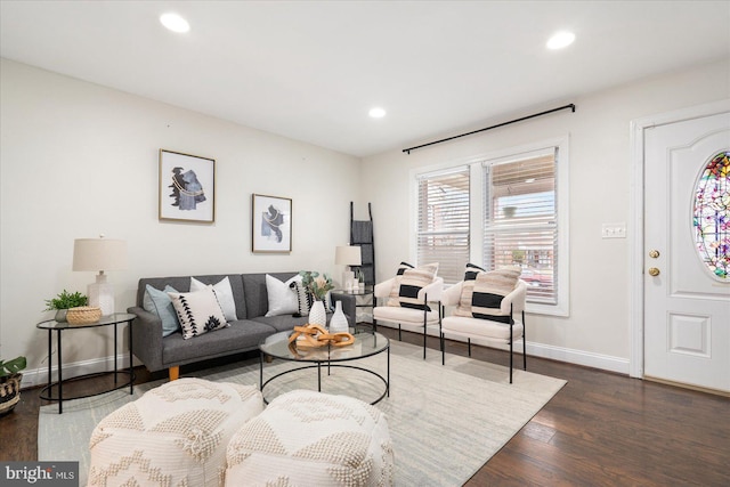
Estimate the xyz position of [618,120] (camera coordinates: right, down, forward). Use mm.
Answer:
(2274, -1104, 3184)

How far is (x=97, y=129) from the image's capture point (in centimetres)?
312

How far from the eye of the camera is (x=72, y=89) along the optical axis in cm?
301

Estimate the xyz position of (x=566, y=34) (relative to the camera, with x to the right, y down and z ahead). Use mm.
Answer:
(1381, -1432, 2438)

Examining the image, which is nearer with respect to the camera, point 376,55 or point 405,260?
point 376,55

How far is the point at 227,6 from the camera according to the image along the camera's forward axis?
2.16 m

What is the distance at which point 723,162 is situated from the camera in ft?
9.00

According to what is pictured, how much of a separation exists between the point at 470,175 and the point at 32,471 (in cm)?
422

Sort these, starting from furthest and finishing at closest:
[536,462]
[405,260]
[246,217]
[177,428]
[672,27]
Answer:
[405,260] → [246,217] → [672,27] → [536,462] → [177,428]

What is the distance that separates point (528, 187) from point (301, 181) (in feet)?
9.05

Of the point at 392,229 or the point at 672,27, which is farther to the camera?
the point at 392,229

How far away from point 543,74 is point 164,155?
3.54m

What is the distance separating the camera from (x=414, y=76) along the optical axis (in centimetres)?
303

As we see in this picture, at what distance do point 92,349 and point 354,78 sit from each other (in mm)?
3255

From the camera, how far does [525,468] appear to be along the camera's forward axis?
180cm

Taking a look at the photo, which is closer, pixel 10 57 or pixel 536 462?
pixel 536 462

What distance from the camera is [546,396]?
2666mm

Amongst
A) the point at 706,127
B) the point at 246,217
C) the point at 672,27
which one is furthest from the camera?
the point at 246,217

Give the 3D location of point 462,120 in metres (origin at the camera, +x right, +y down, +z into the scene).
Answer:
(1.10, -1.39, 4.02)

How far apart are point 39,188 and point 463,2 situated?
3426mm

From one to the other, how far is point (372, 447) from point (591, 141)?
3364mm

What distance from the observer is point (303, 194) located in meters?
4.74

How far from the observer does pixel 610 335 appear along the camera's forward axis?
321 centimetres
